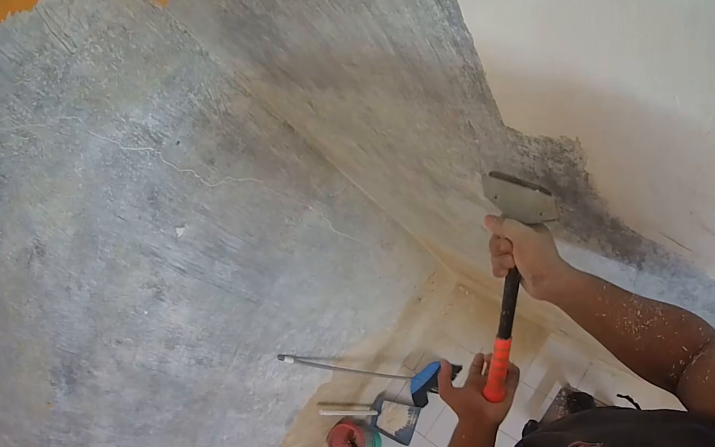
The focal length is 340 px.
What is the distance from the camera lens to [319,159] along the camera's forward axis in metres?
1.099

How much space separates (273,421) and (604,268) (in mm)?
1572

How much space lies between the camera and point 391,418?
73.54 inches

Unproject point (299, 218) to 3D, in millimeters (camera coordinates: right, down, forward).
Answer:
(-197, -19, 1140)

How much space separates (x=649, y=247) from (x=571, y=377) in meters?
1.545

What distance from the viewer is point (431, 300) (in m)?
1.858

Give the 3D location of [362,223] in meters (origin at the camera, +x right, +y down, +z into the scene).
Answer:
(0.020, -0.001, 1.330)

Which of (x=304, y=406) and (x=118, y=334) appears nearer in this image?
(x=118, y=334)

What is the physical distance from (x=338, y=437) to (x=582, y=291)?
197.5cm

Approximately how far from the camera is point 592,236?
396 mm

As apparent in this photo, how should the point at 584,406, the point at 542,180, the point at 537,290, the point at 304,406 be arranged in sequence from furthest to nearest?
the point at 304,406, the point at 584,406, the point at 542,180, the point at 537,290

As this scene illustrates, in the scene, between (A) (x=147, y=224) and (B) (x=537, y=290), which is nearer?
(B) (x=537, y=290)

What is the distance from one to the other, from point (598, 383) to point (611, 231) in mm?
1568

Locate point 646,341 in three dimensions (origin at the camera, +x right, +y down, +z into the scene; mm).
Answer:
(296, 124, 245)

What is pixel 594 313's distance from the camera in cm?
29.0

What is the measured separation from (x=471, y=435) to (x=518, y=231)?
0.287 m

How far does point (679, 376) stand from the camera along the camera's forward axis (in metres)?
0.208

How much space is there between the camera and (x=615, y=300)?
0.909 ft

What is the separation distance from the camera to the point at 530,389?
4.902ft

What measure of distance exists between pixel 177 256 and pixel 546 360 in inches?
70.17

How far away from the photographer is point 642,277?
37.6 centimetres

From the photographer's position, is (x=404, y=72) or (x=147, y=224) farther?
(x=147, y=224)

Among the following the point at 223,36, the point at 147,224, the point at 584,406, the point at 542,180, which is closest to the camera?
the point at 542,180
